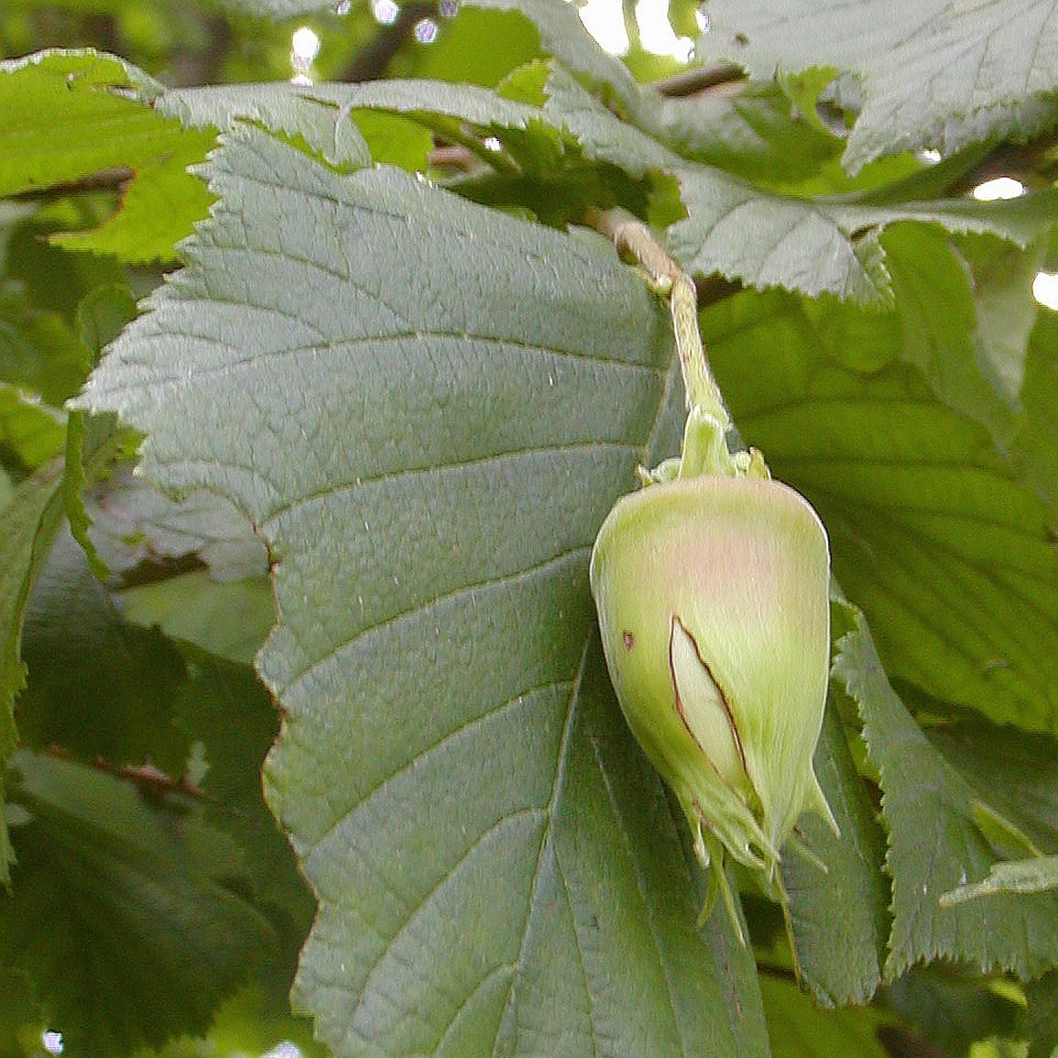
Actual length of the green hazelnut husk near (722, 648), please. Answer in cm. 4.0
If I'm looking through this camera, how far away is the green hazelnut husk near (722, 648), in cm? 20.7
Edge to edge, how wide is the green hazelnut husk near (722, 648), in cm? 1.9
